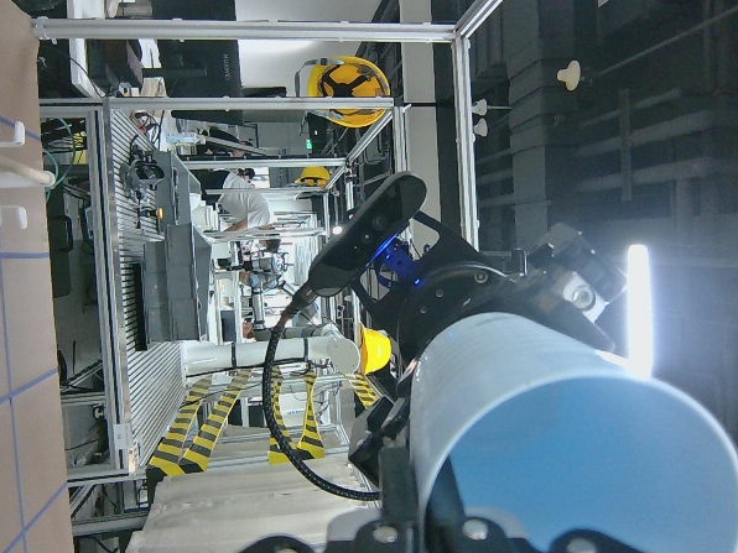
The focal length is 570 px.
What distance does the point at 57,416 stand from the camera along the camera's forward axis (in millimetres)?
1190

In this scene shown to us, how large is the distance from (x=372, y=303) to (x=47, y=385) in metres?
1.06

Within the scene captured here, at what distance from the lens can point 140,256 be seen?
6.650ft

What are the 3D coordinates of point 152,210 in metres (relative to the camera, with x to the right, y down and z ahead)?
(-0.824, -0.250, 2.190)

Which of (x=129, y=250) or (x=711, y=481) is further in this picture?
(x=129, y=250)

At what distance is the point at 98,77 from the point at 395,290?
6.165 feet

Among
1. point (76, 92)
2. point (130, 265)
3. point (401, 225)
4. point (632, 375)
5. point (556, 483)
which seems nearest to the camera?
point (632, 375)

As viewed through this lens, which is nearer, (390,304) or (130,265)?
(390,304)

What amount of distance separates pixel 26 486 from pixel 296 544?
1.13 m

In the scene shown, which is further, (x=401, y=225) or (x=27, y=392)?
(x=27, y=392)

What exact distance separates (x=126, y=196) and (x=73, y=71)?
1.356ft

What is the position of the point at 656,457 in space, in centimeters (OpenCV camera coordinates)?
(7.7, 4.8, 15.3)

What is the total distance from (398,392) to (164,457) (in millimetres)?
1828

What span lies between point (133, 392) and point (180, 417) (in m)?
0.54

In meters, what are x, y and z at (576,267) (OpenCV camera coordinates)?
(0.078, -0.003, 0.217)

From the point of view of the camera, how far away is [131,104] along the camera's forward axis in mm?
1819

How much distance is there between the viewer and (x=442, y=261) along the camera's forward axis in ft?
1.03

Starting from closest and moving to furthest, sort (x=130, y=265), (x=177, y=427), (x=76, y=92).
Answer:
(x=76, y=92)
(x=130, y=265)
(x=177, y=427)

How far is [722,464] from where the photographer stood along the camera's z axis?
133 mm

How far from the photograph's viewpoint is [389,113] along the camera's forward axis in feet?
6.71

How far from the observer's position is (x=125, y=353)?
1.77 m

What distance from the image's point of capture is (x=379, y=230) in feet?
1.04

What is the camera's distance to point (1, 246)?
3.210 ft
